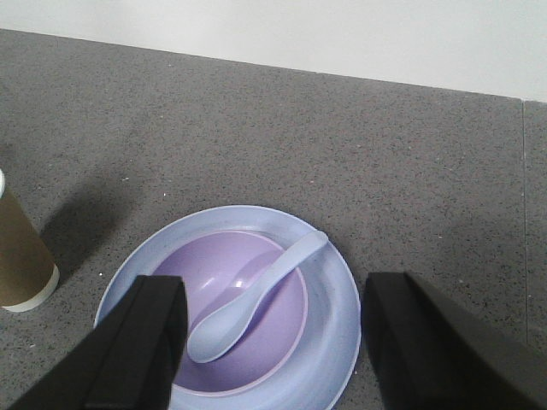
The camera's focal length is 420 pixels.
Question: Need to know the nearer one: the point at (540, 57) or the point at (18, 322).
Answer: I'd say the point at (18, 322).

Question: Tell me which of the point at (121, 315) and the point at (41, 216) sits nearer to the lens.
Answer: Should be the point at (121, 315).

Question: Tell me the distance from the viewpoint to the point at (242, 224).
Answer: It's 433 mm away.

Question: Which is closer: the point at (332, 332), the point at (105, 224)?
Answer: The point at (332, 332) sits closer.

